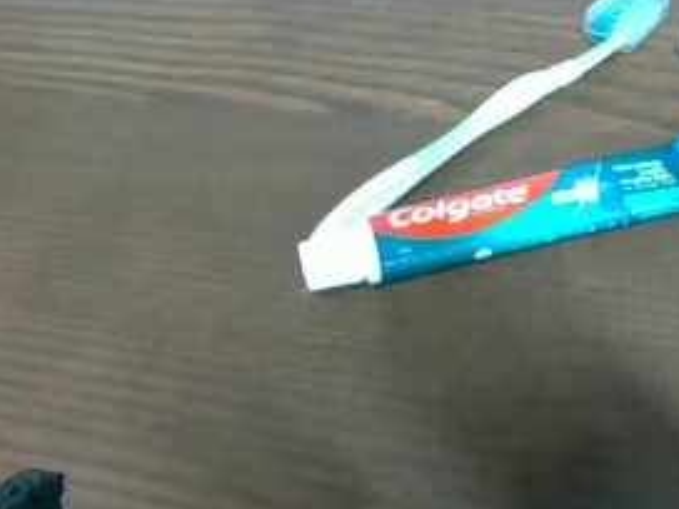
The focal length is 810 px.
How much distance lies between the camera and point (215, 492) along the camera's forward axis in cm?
23.2

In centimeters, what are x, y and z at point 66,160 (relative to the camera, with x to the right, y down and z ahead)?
(-10.3, -3.6, 32.4)

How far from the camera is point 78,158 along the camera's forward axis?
1.062 ft

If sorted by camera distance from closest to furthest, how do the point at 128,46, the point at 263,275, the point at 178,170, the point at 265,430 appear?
the point at 265,430 < the point at 263,275 < the point at 178,170 < the point at 128,46

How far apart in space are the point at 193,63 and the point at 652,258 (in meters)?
0.207

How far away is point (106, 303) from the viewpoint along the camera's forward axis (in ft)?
0.913

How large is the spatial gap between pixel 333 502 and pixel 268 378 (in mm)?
45

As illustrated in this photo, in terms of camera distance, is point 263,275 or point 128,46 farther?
point 128,46

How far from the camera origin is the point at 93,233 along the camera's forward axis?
29.8 cm

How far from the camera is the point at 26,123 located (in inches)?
13.40

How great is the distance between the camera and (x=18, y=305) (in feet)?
0.926

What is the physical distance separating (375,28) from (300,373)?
0.172 metres

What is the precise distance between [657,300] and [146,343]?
0.534ft

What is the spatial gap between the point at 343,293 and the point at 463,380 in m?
0.050

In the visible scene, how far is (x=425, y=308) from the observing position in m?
0.260

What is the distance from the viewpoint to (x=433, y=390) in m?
0.241

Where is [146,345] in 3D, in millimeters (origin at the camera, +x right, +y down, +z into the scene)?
(-60, 28, 265)

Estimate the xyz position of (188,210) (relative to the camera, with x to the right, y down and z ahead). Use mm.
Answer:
(-53, -16, 300)

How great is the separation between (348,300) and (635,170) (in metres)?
0.107

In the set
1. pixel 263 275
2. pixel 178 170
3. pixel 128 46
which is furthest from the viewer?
pixel 128 46

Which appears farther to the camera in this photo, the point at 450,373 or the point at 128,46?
the point at 128,46

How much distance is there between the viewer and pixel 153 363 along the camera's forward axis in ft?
0.856

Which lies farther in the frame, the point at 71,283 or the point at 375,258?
the point at 71,283
